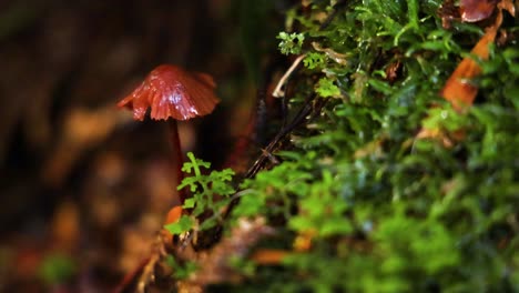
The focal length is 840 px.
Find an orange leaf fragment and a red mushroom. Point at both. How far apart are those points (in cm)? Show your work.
Orange leaf fragment: at (466, 73), depth: about 15.6 cm
Red mushroom: at (173, 101), depth: about 18.4 cm
Gap in the image plane: about 5.7 cm
Depth gap = 18.4 - 15.6 = 2.8 cm
Distance = sqrt(gap in the image plane^2 + depth gap^2) = sqrt(5.7^2 + 2.8^2) = 6.4 cm
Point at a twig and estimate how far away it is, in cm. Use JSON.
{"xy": [286, 77], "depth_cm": 19.1}
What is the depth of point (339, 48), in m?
0.18
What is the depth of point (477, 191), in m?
0.14
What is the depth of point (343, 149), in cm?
15.4
